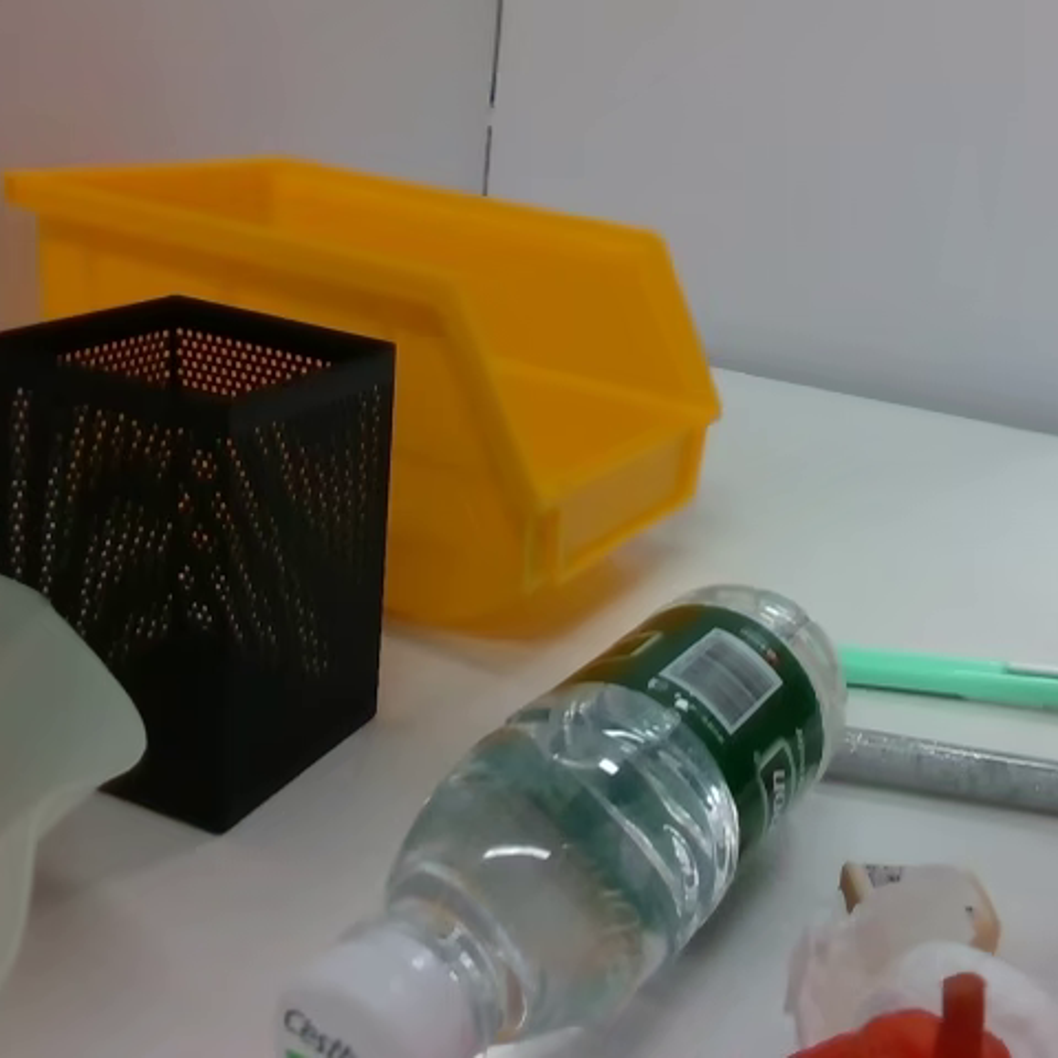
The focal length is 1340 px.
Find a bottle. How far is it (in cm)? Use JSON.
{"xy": [571, 854], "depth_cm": 25.5}
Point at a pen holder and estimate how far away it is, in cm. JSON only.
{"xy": [186, 452], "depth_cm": 29.5}
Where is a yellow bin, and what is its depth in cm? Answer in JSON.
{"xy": [556, 408], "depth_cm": 52.5}
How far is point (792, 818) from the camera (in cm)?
36.3
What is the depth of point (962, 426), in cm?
75.5
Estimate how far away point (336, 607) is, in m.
0.35
